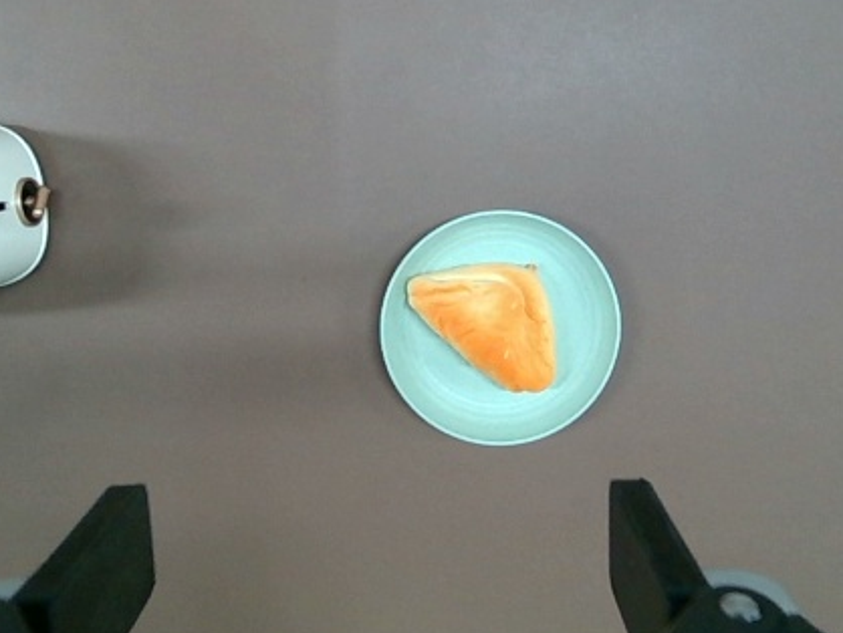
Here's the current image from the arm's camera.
- Were the photo reflected across its horizontal midline, where would the plate at (589, 329) end up, right or left?
- Right.
- If you stood where the camera is, facing the same way, which way, left or right, would you turn your head to look straight at the plate at (589, 329)?
- Right.
